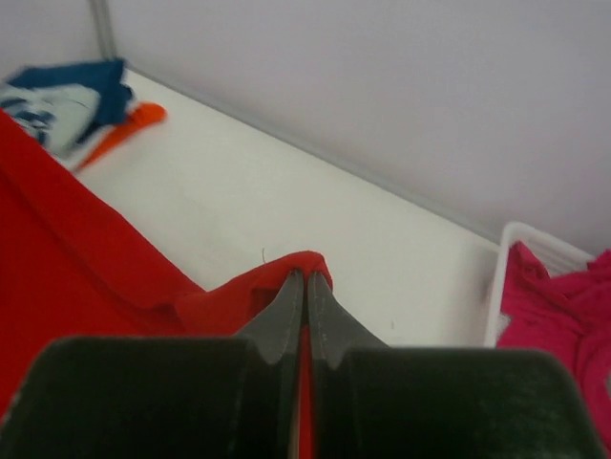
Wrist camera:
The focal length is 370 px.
What depth would a depth sensor at the camera report for pixel (491, 357) in millimetres? Roughly is fine. Leave out the unit. 33
Determine whether pixel (388, 303) is positioned at a distance of less than 900 mm from the camera. yes
Camera distance of pixel (493, 386) in millimetres? Roughly is fine. Leave out the unit. 31
Looking at this photo, what's the depth of pixel (105, 370) in millimetres? Roughly is fine. Leave out the unit. 32
Distance, pixel (256, 260) to pixel (579, 118) in millimetres? Roughly is fine. Leave out the unit. 547
For the log: distance between pixel (493, 386) and pixel (388, 303) in millimetres? Roughly is fine. Leave out the unit. 584
